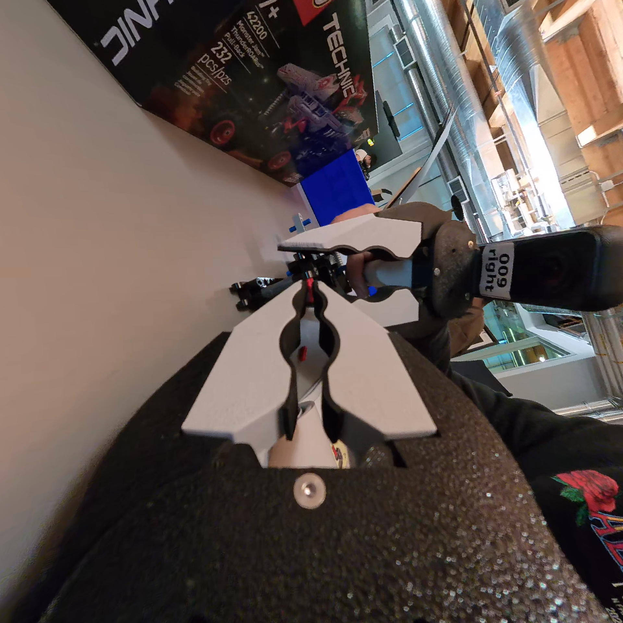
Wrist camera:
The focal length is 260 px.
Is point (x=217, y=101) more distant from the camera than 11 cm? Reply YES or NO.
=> YES.
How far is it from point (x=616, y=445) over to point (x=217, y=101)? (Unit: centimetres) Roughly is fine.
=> Around 52 cm, point to point.
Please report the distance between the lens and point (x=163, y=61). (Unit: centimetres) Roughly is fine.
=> The camera is 14 cm from point (x=163, y=61).
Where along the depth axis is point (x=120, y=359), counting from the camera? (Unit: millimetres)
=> About 97 mm.
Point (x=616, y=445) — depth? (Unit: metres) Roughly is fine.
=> Somewhere near 0.29 m.
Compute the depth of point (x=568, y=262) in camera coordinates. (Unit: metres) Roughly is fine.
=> It's roughly 0.14 m from the lens.
